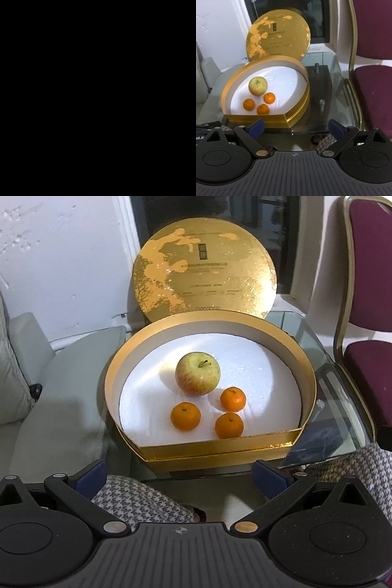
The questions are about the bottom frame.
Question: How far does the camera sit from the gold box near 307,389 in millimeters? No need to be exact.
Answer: Approx. 362mm.

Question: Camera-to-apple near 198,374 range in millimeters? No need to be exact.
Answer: Approx. 363mm.

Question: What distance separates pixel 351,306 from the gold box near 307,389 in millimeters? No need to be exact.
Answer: Approx. 377mm.

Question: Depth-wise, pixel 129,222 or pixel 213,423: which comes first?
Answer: Pixel 213,423.

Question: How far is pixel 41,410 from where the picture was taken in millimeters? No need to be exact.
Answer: Approx. 411mm.

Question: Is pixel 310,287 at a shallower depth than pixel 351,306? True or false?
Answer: False.

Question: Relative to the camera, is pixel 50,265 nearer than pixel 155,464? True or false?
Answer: False.

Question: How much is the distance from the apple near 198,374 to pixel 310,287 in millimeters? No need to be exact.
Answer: Approx. 529mm.

